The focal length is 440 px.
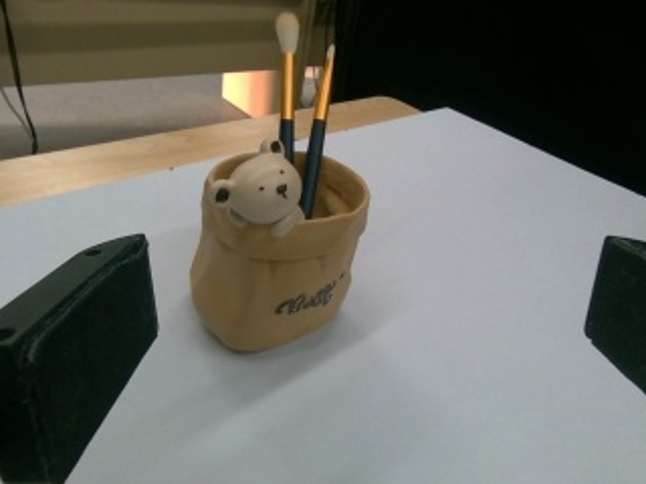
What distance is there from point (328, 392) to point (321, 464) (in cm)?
3.5

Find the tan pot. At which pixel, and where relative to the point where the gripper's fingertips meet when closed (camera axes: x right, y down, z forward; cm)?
[275,269], offset (-3.1, 1.0, 7.6)

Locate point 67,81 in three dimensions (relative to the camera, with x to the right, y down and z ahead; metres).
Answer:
(-0.777, -0.488, 1.326)

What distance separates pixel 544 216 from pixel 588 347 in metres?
0.157

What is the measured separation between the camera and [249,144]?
17.63 inches

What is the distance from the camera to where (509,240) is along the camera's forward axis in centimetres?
34.8

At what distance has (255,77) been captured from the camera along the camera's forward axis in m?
2.077

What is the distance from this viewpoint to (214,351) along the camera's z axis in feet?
0.708

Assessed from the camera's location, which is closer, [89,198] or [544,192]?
[89,198]

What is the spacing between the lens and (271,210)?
6.48 inches

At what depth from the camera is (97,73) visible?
1.368m

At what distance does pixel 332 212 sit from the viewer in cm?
23.6

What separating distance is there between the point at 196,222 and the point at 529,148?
41.4 centimetres

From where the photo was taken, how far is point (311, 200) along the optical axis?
21.1 cm

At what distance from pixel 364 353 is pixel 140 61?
1.500 meters

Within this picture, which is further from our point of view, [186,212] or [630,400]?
[186,212]

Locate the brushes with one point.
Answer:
(287, 97)

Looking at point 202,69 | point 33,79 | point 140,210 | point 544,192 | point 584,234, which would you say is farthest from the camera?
point 202,69

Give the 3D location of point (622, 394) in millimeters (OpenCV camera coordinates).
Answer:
(165, 84, 239)
